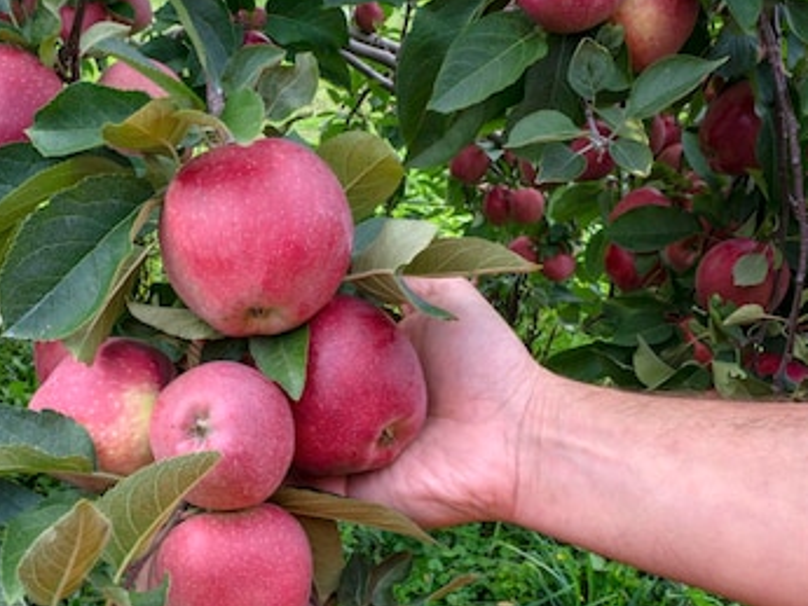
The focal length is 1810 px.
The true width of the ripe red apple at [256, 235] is 7.8 centimeters.
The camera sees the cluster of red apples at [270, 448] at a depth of 75.4 centimeters.
